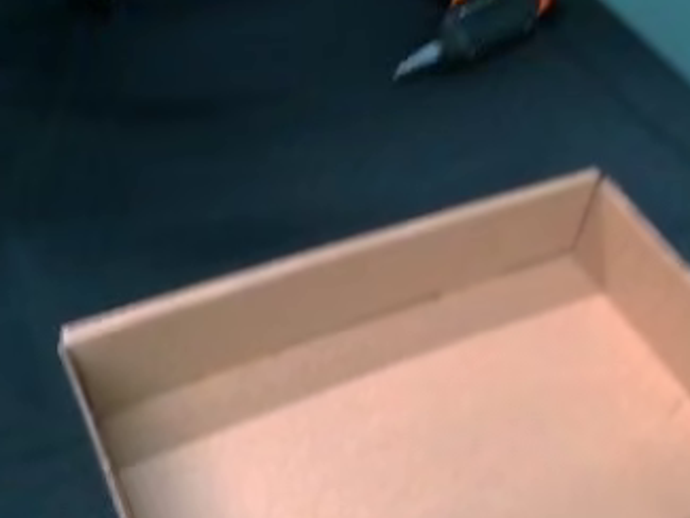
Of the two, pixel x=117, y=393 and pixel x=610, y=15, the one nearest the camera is pixel x=117, y=393.
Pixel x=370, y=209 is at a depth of 13.8 inches.
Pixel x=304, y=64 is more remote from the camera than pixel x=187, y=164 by 2.1 inches.
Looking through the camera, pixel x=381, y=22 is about 17.4 inches away.
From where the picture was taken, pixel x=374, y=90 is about 15.9 inches away.
